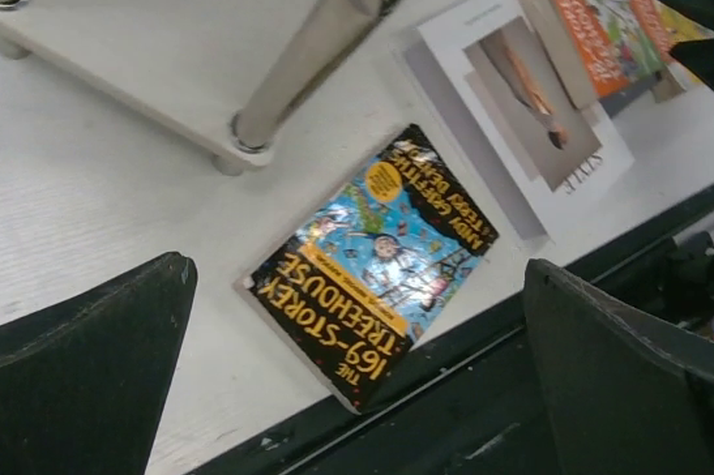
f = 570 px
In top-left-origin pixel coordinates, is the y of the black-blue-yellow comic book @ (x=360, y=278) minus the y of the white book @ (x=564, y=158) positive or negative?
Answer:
Positive.
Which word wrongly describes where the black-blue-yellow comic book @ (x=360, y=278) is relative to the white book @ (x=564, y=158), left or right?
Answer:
Right.
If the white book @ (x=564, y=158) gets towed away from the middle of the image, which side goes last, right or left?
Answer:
Left.
